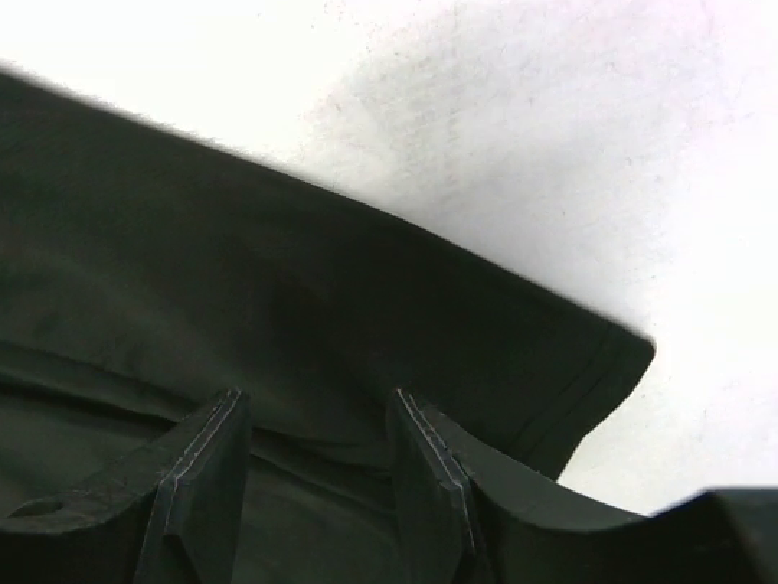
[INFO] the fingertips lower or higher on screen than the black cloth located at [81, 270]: Lower.
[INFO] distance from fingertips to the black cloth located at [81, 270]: 9.8 cm.
